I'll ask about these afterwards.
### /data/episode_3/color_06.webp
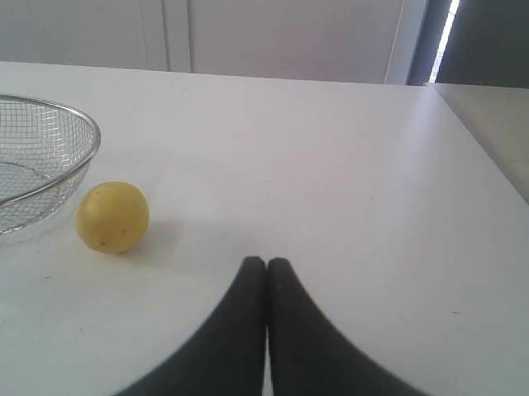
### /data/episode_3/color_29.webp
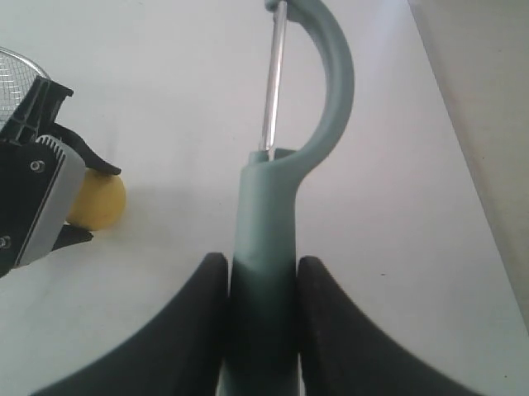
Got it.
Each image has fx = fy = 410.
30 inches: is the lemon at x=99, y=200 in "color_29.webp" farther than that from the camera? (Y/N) N
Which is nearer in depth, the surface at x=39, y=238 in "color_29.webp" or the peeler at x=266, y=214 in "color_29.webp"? the peeler at x=266, y=214 in "color_29.webp"
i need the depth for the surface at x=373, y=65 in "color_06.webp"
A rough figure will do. 48 inches
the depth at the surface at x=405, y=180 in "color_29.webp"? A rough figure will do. 18 inches
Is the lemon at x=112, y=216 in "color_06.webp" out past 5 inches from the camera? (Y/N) Y
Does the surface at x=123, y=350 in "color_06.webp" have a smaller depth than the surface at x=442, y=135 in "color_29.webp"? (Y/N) Y
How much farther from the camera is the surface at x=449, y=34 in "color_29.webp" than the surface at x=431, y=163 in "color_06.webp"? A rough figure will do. 5 inches
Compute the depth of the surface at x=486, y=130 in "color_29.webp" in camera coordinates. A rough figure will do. 20 inches
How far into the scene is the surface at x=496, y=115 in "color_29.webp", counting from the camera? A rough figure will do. 21 inches
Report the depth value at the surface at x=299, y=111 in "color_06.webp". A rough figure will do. 25 inches
